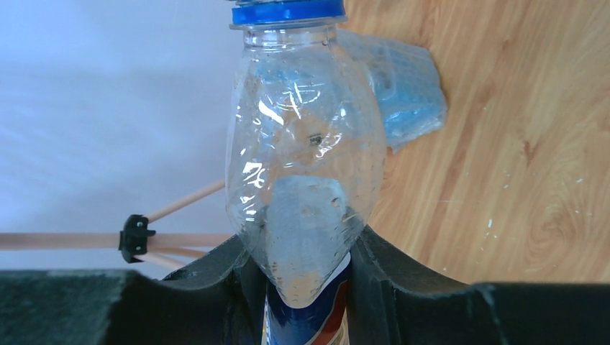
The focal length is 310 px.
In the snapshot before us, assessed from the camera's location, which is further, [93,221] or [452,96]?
[93,221]

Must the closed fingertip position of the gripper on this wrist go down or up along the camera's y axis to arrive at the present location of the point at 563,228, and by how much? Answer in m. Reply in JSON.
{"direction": "down", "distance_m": 0.026}

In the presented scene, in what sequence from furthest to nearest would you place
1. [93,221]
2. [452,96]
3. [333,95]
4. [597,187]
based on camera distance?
[93,221] → [452,96] → [597,187] → [333,95]

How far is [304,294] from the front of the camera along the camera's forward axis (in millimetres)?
91

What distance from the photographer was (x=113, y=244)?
386 mm

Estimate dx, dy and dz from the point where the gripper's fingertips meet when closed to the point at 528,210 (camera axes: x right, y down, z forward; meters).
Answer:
(0.194, 0.013, 0.124)

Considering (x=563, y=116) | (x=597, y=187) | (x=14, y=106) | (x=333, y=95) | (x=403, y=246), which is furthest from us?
(x=14, y=106)

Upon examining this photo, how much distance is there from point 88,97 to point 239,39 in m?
0.292

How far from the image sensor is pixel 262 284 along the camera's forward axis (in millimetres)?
102

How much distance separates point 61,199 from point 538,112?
28.17 inches

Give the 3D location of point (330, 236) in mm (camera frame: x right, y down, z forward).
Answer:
(5, 16, 84)

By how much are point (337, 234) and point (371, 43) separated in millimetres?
295

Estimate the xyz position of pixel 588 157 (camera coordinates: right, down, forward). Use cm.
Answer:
(22.0, -1.5, 24.3)

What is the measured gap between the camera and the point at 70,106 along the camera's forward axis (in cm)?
52.1

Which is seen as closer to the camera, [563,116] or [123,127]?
[563,116]

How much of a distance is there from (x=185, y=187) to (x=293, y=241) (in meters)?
0.633

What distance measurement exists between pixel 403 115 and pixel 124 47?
49.1cm

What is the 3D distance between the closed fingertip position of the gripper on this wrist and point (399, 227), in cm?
26.7

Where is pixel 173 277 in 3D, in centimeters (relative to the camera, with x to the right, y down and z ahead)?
(-3.0, 2.3, 6.8)

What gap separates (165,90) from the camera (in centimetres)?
58.6

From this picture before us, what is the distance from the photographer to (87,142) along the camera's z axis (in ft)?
1.796

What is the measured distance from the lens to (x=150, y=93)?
574 mm

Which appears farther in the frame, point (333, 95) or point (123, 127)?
point (123, 127)

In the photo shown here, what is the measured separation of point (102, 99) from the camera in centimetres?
54.0

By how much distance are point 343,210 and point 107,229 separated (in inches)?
26.38

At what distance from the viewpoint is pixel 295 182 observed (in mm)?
79

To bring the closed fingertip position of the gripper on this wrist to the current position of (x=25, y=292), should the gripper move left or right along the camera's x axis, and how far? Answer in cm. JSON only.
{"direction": "left", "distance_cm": 2.9}
